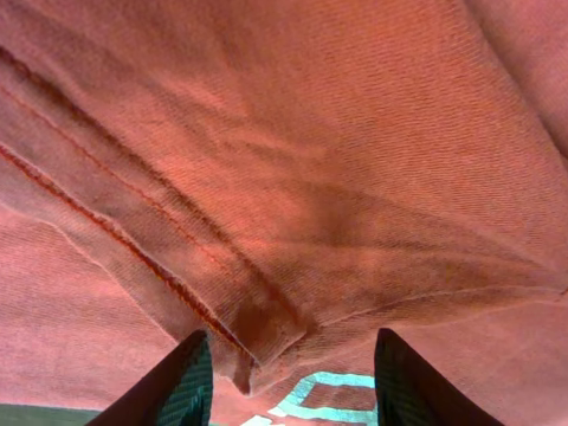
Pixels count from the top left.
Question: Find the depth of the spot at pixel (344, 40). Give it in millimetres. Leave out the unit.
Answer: 80

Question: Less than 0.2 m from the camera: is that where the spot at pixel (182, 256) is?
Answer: Yep.

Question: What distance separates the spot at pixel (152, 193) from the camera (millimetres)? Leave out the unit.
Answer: 92

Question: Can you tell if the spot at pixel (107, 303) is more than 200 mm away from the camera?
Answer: Nope.

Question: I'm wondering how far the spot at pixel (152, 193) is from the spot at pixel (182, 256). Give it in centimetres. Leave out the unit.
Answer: 1.9

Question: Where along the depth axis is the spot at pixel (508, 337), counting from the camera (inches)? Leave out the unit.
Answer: 5.6

